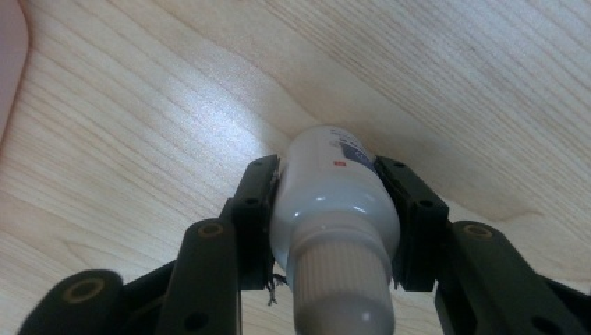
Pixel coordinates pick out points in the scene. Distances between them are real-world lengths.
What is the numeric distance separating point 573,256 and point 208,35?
169 millimetres

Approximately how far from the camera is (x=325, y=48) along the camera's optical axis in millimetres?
101

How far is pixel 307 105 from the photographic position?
4.27 inches

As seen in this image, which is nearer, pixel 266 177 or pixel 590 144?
pixel 266 177

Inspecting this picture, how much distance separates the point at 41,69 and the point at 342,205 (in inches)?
4.64

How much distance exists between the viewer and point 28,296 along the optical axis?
5.89 inches

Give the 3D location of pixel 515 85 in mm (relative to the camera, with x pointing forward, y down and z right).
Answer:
(103, -28, 75)

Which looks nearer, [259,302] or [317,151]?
[317,151]

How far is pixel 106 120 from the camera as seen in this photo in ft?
0.375

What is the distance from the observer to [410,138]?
0.111 meters

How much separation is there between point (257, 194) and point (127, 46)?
73 millimetres

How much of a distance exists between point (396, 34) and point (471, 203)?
0.071 metres

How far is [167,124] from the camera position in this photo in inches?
4.48

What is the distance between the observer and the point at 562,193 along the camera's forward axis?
116 mm

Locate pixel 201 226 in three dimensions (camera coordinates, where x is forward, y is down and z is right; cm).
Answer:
(7.2, 1.4, -2.2)

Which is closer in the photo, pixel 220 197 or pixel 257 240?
pixel 257 240

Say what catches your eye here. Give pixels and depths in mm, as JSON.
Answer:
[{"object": "small white bottle", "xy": [335, 200], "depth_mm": 70}]

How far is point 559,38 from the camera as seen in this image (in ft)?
0.317
